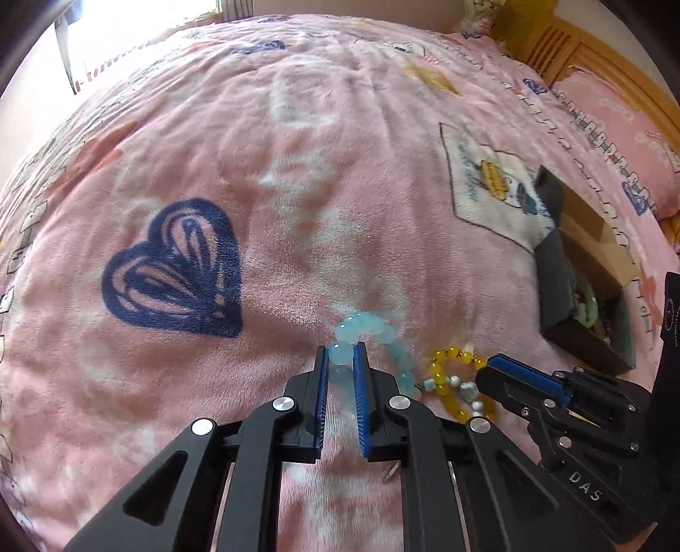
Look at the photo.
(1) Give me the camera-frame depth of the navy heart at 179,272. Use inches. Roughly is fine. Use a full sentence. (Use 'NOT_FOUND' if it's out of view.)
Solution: The navy heart at 179,272 has a depth from the camera of 6 in.
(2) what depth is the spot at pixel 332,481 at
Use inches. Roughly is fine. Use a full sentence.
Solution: The distance between the camera and the spot at pixel 332,481 comes out to 5 in.
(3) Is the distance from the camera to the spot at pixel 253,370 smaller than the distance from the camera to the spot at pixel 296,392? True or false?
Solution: False
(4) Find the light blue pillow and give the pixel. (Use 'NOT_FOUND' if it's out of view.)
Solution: NOT_FOUND
